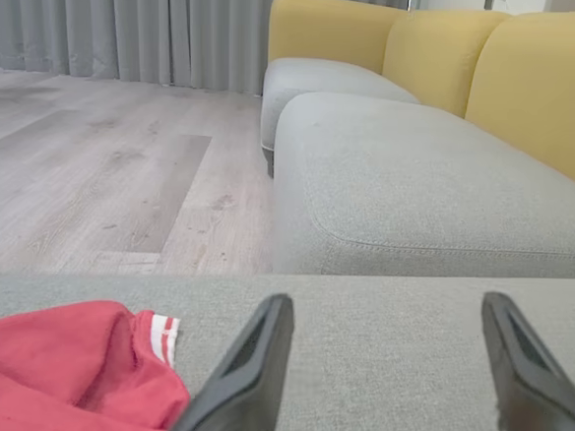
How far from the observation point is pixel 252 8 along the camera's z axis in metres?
3.360

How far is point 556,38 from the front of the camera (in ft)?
3.539

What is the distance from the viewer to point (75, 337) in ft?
0.785

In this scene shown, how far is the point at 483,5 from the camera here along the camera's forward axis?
213.2 cm

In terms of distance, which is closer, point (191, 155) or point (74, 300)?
point (74, 300)

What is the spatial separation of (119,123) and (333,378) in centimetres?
230.7

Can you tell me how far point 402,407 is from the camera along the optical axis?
0.231 metres

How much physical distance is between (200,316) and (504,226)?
1.407ft

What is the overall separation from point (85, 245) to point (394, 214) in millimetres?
866

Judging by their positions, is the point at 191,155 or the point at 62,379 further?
the point at 191,155

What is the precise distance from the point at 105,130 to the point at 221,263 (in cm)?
129.3

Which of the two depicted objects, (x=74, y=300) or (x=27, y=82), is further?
(x=27, y=82)

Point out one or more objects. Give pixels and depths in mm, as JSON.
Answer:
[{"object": "wood floor", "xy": [1, 170], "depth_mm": 1666}]

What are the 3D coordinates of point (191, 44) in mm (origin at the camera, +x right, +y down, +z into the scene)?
(-597, -1098, 3427)

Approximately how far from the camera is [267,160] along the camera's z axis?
189.6 cm

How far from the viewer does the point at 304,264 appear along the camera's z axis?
1.949 feet

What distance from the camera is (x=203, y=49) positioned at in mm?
3442

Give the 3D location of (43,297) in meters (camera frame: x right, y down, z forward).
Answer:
(-0.158, 0.055, 0.345)
